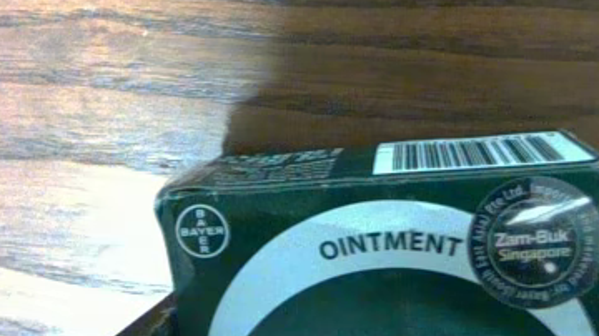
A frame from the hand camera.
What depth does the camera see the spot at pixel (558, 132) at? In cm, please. I'd estimate 8 cm.
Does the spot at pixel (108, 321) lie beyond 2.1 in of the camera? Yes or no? yes
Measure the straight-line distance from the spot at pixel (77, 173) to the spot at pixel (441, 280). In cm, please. The distance is about 7 cm.
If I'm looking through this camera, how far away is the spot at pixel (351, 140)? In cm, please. 9 cm.
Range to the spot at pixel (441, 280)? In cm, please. Depth: 7 cm.
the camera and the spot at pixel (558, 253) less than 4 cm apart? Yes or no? no
